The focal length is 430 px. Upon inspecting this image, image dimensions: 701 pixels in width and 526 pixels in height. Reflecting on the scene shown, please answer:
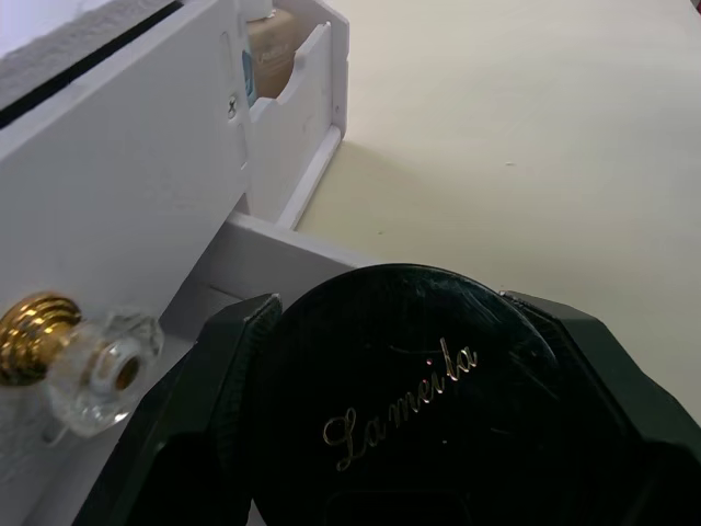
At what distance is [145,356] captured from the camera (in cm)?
6.7

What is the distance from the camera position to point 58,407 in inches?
2.41

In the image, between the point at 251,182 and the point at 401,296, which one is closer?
the point at 401,296

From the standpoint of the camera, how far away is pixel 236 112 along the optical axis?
10.8cm

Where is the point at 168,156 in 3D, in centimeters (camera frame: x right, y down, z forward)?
(-3.6, -2.1, 8.5)

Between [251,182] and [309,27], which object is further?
[309,27]

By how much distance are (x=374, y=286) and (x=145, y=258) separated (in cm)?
4.5

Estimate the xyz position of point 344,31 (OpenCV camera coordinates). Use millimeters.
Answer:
(-2, -103, 193)

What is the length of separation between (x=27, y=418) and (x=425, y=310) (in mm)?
63

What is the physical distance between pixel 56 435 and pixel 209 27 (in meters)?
0.082

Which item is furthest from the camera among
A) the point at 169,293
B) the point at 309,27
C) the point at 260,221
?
the point at 309,27

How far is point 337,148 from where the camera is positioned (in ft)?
0.769

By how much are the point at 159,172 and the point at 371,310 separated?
0.049m

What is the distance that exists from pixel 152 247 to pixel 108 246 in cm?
1.2

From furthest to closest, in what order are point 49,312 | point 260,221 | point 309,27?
point 309,27, point 260,221, point 49,312

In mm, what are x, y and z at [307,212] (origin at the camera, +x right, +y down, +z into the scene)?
(-19, -23, 202)

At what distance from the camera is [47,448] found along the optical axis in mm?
69

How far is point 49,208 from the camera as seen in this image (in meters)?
0.061

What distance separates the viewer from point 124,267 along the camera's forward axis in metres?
0.078

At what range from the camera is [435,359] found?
0.220 ft

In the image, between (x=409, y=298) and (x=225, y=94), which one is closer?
(x=409, y=298)

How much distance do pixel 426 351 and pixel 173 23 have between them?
7.5 cm

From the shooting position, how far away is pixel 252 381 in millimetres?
71
